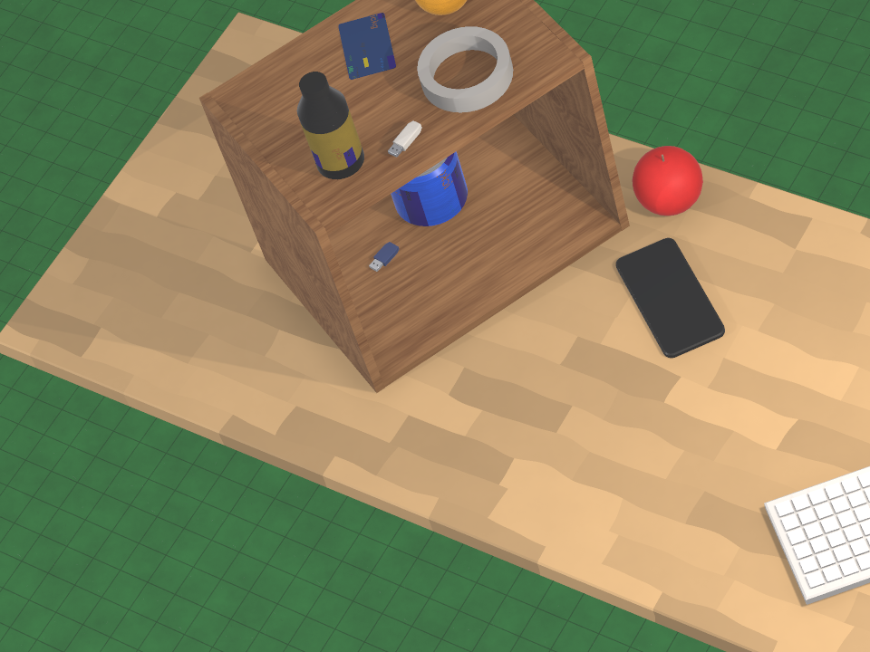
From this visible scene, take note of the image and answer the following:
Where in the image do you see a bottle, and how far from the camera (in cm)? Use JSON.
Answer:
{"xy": [329, 128], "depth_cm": 291.9}

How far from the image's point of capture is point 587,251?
3.25 meters

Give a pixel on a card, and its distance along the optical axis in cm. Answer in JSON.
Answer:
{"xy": [367, 46], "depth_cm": 309.0}

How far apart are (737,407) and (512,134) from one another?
491mm

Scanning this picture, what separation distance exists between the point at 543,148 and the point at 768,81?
48.75 inches

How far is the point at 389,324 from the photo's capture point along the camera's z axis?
3.24 meters

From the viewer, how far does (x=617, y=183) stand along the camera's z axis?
3.20m

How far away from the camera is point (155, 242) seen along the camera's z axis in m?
3.39

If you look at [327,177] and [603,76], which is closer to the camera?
[327,177]

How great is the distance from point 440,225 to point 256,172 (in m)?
0.33

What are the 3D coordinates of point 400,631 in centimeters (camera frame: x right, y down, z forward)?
(-5.1, 44.7, 403.7)

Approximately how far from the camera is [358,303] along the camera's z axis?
10.704ft

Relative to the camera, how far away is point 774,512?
2.99 metres

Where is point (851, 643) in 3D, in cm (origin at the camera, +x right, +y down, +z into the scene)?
(43.6, 33.3, 289.3)

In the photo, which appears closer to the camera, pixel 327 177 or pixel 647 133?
pixel 327 177

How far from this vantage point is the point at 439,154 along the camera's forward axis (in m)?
2.98

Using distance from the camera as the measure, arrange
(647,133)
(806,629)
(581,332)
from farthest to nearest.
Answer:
(647,133) > (581,332) > (806,629)

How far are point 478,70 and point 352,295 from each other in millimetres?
368

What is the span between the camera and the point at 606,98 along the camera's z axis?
454.3cm
